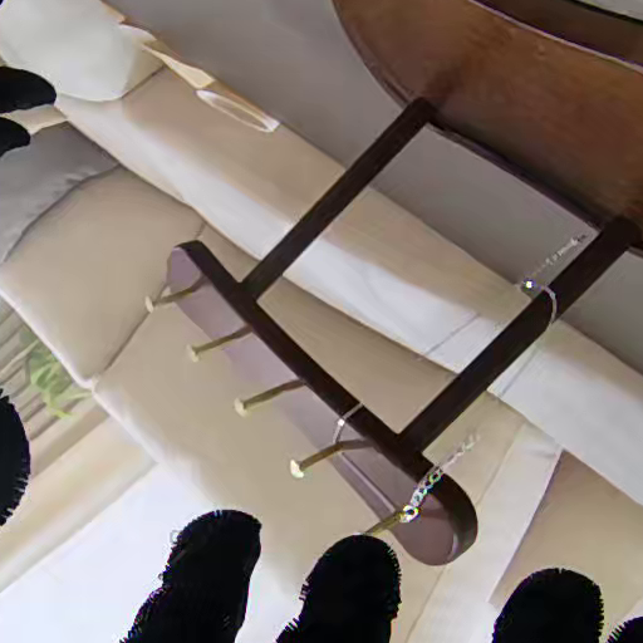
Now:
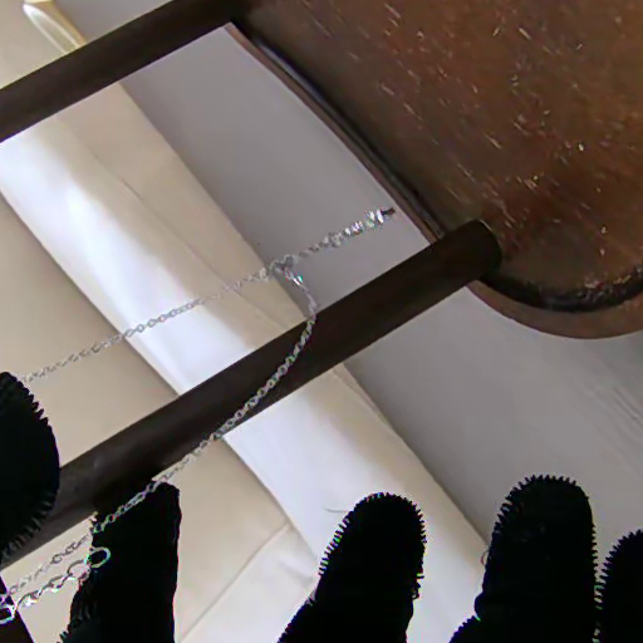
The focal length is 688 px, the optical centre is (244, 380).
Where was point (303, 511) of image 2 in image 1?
[537, 411]
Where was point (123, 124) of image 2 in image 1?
[307, 166]
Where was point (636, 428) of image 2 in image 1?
out of view
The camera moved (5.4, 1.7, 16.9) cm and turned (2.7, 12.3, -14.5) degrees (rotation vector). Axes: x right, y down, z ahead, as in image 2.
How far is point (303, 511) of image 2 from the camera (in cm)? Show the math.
Same point in image 1: (537, 411)
Lens distortion: small
Corrected for the turn = (537, 411) rotated by (-2.7, -12.3, 14.5) degrees = (358, 491)
Shift in x = 358 - 303 = 55 px
Pixels from centre = 358 - 244 = 114 px
Depth = (focal length · move right - pixels from centre · move ahead) / shift = (688 · 5.4 - 114 · 16.9) / 55 = (3715.2 - 1926.6) / 55 = 1788.6 / 55 = 32.5 cm
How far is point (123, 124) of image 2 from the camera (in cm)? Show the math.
Same point in image 1: (307, 166)
Lens distortion: small
Corrected for the turn = (307, 166) rotated by (-2.7, -12.3, 14.5) degrees = (207, 205)
Shift in x = 207 - 123 = 84 px
Pixels from centre = 207 - 244 = -37 px
Depth = (focal length · move right - pixels from centre · move ahead) / shift = (688 · 5.4 - (-37) · 16.9) / 84 = (3715.2 - (-625.3)) / 84 = 4340.5 / 84 = 51.7 cm
